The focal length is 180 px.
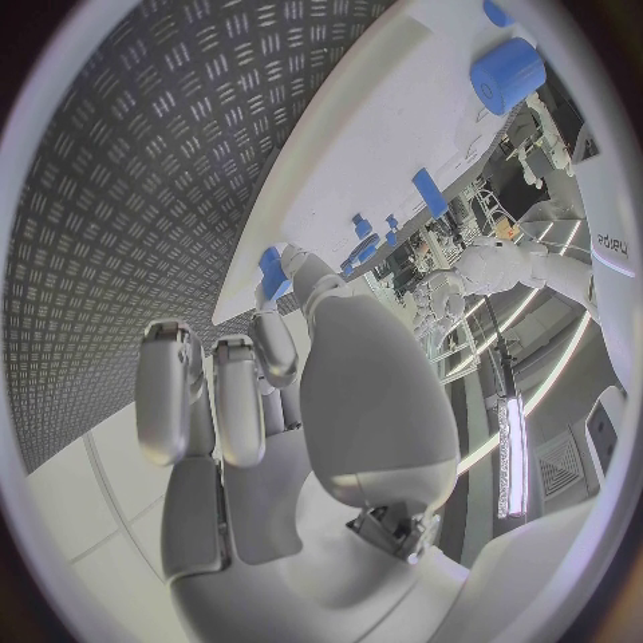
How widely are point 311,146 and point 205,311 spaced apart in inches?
5.54

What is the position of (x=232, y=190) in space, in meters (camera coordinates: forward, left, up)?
(0.073, 0.040, 0.051)

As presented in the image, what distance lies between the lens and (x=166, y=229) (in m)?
0.063

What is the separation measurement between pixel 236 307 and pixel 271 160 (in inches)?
5.23

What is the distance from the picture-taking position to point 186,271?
3.70 inches

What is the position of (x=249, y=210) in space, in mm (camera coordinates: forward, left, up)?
(90, 37, 50)

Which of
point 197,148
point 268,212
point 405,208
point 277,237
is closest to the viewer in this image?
point 197,148

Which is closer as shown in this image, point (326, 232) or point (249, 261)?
point (249, 261)

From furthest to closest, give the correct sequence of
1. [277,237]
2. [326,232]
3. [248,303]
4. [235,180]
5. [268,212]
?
[248,303] → [326,232] → [277,237] → [268,212] → [235,180]

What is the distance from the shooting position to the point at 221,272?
4.77 inches

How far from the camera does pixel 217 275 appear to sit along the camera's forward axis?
0.395ft

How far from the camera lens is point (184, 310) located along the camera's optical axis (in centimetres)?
12.2

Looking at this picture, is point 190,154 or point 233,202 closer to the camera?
point 190,154

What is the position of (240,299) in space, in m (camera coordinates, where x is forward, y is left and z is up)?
(0.169, 0.074, 0.018)

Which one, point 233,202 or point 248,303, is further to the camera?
point 248,303

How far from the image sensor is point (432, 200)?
125mm

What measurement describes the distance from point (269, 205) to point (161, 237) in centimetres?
5.8

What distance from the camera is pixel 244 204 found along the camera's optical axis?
0.280 feet

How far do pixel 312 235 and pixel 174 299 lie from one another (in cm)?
11.2

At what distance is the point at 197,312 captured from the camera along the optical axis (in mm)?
140

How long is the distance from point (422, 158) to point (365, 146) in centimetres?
8.1

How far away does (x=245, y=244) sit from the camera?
0.107m

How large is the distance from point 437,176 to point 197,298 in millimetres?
306
